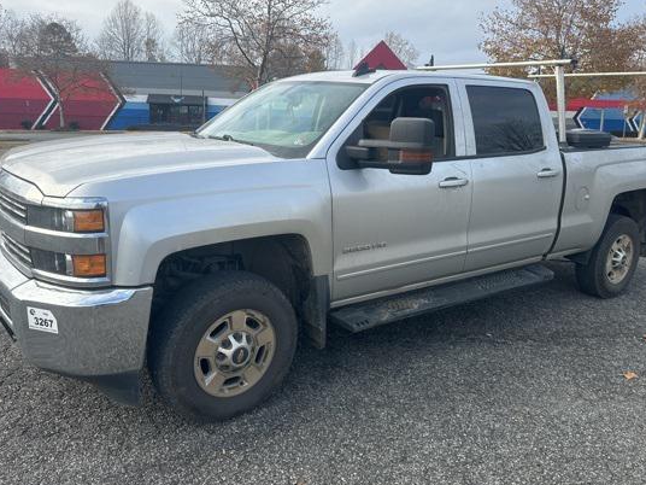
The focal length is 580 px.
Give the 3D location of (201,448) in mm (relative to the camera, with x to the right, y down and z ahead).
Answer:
(-610, 1035, 2944)

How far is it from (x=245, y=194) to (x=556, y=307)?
3403 mm

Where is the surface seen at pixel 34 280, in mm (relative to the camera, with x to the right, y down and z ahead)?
(-1405, 184, 2840)

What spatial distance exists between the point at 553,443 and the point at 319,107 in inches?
95.5

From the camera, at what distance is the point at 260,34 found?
28041 millimetres

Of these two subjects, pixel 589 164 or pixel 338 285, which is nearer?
pixel 338 285

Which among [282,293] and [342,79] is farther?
[342,79]

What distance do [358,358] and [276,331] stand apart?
3.17 feet

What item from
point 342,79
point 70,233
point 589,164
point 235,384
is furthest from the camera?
point 589,164

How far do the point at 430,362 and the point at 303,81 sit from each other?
7.40 ft

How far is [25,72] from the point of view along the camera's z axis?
3754 centimetres

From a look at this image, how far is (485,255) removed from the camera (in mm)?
4273

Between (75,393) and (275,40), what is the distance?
26.9 meters

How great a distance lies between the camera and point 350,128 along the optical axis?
3476 millimetres

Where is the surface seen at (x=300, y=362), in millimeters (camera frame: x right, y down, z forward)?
(-151, 814, 3950)

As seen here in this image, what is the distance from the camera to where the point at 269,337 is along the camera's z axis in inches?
128

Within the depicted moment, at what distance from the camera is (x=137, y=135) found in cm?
419

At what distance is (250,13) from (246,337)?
2740 cm

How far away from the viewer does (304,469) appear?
2.79 m

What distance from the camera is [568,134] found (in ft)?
17.6

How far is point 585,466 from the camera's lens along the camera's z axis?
2.87 m

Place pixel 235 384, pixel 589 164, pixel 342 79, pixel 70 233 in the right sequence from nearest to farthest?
pixel 70 233 < pixel 235 384 < pixel 342 79 < pixel 589 164

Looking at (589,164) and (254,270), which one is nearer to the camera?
(254,270)
